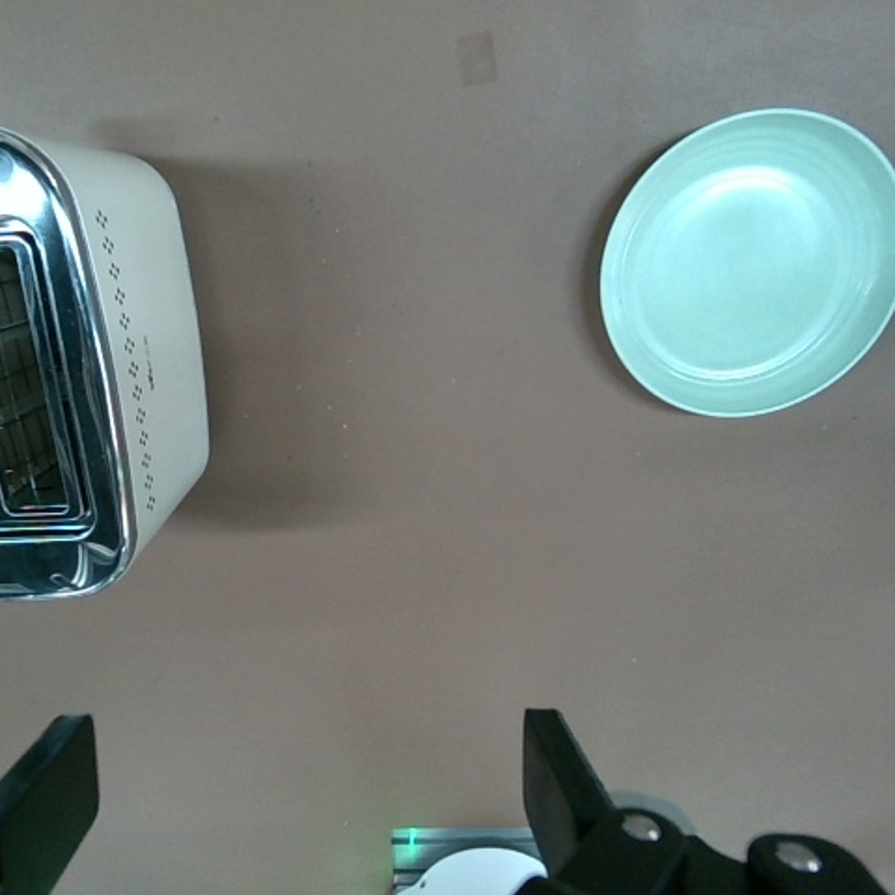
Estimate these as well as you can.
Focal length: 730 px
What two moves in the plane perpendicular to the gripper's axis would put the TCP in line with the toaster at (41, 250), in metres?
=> 0.141 m left / 0.143 m up
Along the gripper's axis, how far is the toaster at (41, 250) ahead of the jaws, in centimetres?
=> 18.9 cm
